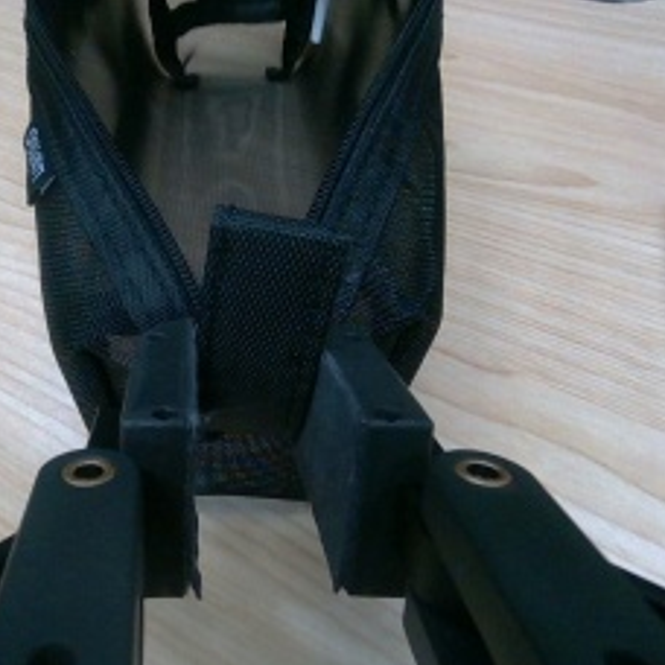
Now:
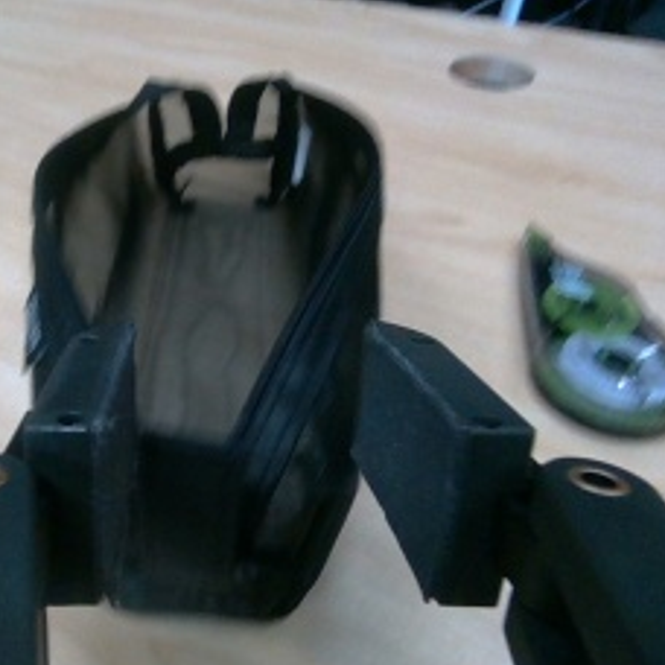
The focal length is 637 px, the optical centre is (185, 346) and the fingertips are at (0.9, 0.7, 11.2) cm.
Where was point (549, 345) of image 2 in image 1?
out of view
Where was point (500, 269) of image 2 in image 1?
[653, 247]
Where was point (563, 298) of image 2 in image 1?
out of view
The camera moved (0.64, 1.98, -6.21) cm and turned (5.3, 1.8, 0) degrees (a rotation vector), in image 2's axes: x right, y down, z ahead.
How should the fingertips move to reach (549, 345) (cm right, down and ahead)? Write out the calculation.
Match in image 1: out of view, so can't triangulate
Estimated depth ≈ 21.8 cm
Right of the camera = (x - centre x) × depth / focal length = (549 - 185) × 21.8 / 637 = 12.5 cm
Down from the camera = (y - centre y) × depth / focal length = (345 - 346) × 21.8 / 637 = 0.0 cm
Offset = (right, down, depth) - fingertips = (12.5, 0.0, 21.8) - (0.9, 0.7, 11.2) = (11.6, -0.7, 10.6) cm
Between the fingers? no
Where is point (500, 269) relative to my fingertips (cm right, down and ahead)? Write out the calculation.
Match in image 1: (653, 247)
Lens distortion: small
With the camera's turn undone = (653, 247) rotated by (-5.3, -1.8, 0) degrees = (619, 308)
Disparity in x = 619 - 500 = 119 px
Pixels from centre = 619 - 185 = 434 px
Depth = (focal length × move right - pixels from centre × move ahead) / disparity = (637 × 0.64 - 434 × (-6.21)) / 119 = (407.68 - (-2695.14)) / 119 = 3102.82 / 119 = 26.1 cm
Right of the camera = (x - centre x) × depth / focal length = (500 - 185) × 26.1 / 637 = 12.9 cm
Down from the camera = (y - centre y) × depth / focal length = (269 - 346) × 26.1 / 637 = -3.2 cm
Offset = (right, down, depth) - fingertips = (12.9, -3.2, 26.1) - (0.9, 0.7, 11.2) = (12.0, -3.9, 14.9) cm
Between the fingers? no
